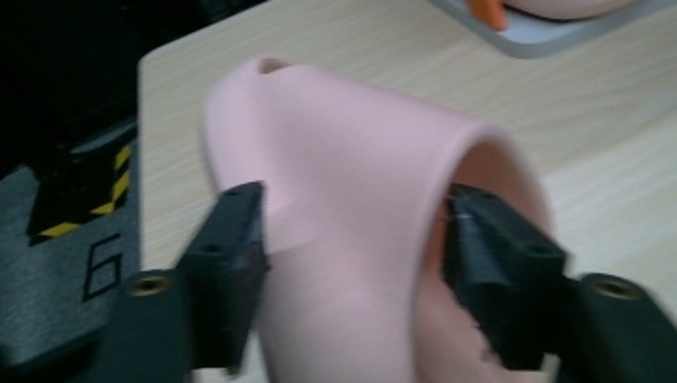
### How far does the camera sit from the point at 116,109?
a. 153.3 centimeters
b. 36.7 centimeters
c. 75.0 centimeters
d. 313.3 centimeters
a

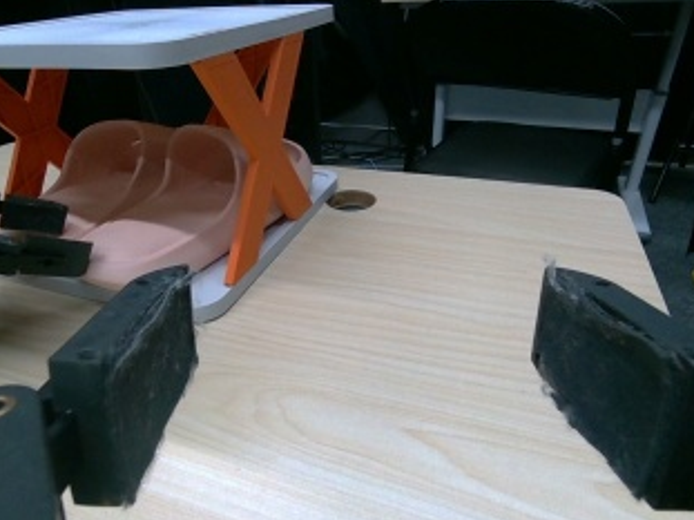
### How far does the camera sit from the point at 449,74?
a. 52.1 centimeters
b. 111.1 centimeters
b

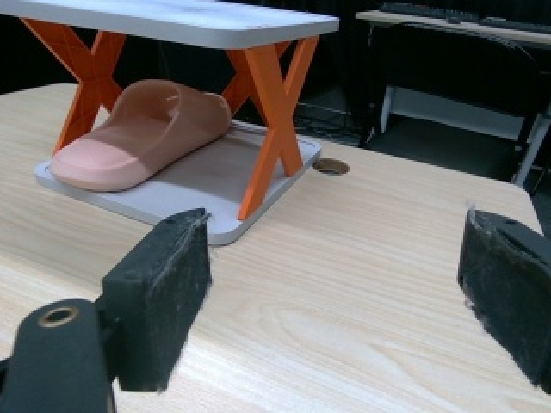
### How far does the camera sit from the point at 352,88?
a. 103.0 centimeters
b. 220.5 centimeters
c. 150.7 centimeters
b

